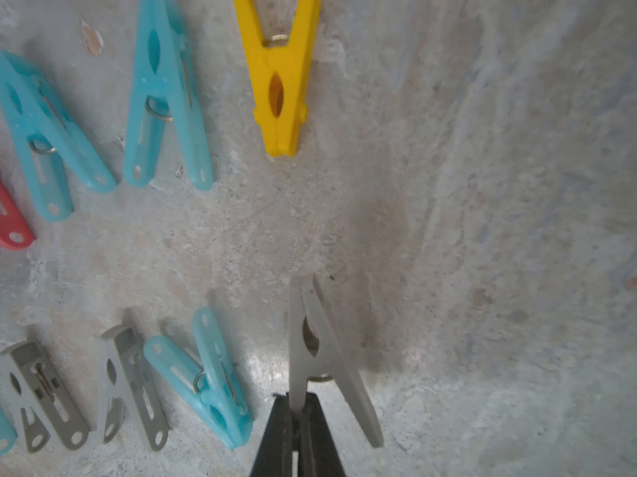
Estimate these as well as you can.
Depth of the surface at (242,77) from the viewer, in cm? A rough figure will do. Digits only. 9
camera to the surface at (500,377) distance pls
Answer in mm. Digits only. 100
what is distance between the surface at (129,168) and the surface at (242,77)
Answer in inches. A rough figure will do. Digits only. 2
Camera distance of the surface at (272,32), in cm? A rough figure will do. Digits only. 9
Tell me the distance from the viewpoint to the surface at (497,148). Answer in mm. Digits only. 89
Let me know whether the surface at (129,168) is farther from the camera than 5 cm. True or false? true
